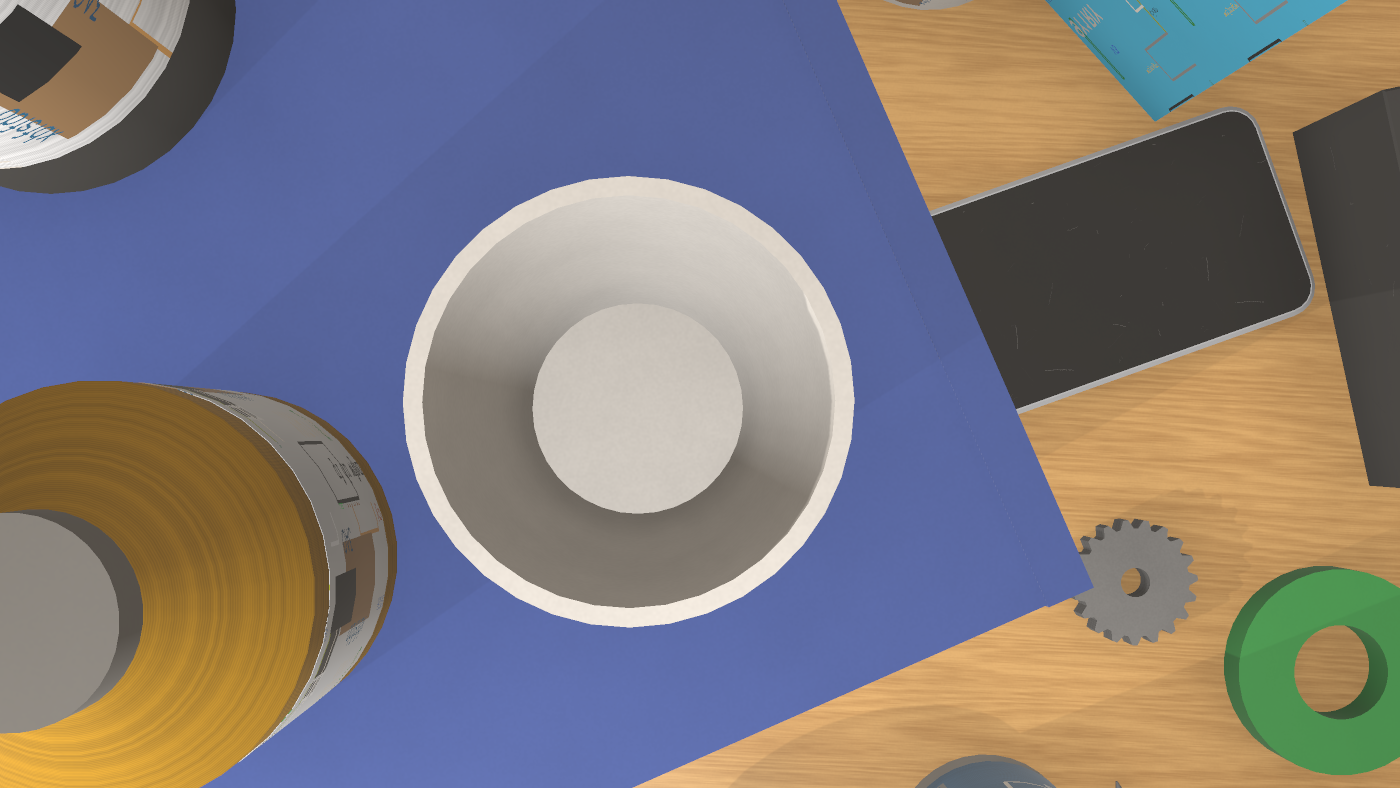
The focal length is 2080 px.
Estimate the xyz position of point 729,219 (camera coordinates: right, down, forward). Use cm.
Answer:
(0.5, -2.7, 32.4)

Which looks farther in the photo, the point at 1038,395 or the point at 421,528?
the point at 1038,395

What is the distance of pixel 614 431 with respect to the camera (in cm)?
42.6

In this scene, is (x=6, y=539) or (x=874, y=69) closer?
(x=6, y=539)

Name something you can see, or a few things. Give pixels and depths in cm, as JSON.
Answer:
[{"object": "cup", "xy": [628, 401], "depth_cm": 42.7}, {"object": "phone", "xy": [1128, 256], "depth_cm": 71.9}]

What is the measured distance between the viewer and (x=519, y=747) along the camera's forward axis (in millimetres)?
429

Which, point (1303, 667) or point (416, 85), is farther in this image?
point (1303, 667)

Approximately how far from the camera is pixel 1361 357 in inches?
27.83

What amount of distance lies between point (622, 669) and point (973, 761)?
1.019ft

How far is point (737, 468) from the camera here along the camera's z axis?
1.346 ft

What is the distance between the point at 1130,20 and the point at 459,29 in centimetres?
30.7

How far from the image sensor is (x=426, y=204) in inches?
16.96

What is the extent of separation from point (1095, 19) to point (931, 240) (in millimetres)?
295

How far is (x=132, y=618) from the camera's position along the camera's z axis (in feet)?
0.95

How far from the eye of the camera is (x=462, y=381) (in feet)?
1.16

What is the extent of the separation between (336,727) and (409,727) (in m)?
0.01

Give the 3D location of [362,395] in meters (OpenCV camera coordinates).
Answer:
(-0.070, 0.000, 0.430)

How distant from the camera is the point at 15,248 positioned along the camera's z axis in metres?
0.43
